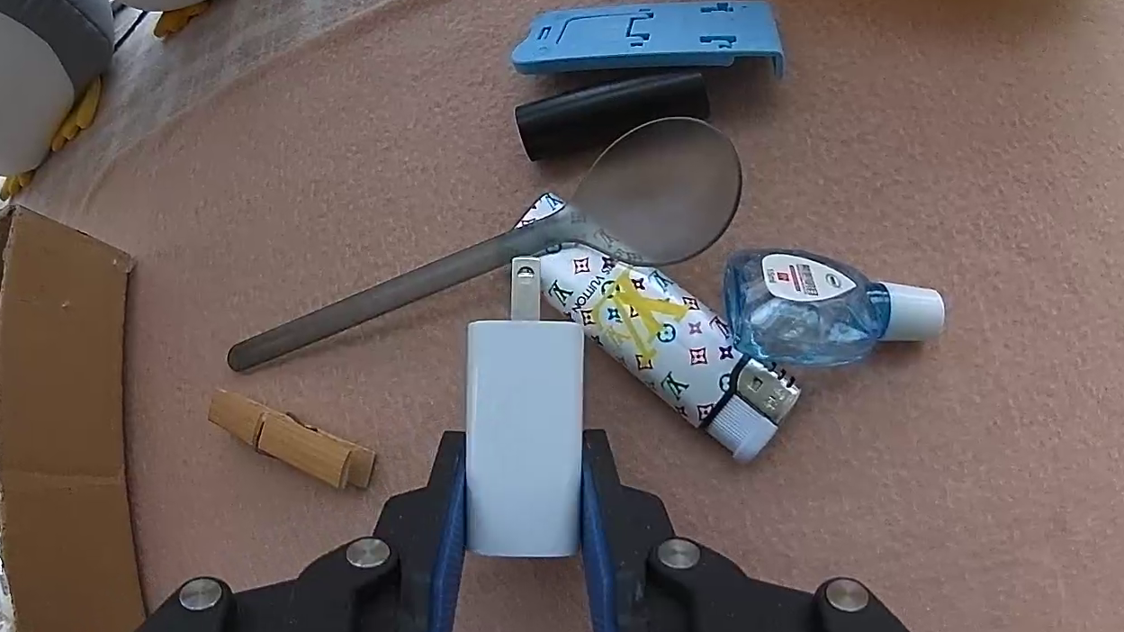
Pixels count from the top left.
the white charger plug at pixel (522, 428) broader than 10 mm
Yes.
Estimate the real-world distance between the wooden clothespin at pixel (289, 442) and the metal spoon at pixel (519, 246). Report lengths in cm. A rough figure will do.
8 cm.
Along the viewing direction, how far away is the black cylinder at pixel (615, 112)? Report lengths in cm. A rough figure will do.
14 cm.
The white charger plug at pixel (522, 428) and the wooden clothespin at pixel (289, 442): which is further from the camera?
The wooden clothespin.
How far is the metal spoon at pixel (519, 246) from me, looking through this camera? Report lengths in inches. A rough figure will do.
5 in.
